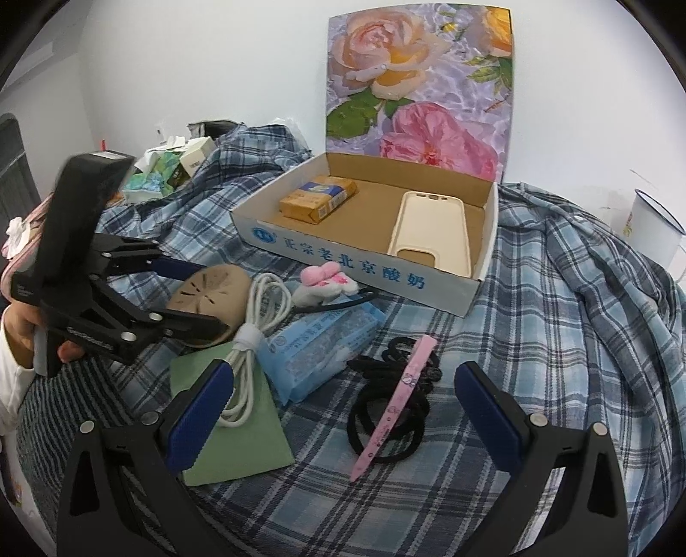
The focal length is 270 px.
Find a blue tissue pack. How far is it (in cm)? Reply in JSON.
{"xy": [303, 354], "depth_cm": 13.7}
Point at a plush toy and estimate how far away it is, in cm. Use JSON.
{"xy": [325, 283], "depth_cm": 17.1}
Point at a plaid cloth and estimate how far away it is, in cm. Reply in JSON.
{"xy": [530, 327], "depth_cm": 15.9}
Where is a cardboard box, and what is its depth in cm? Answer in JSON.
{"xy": [432, 115], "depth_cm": 29.0}
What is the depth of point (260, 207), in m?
0.28
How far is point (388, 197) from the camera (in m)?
0.30
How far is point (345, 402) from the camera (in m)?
0.14
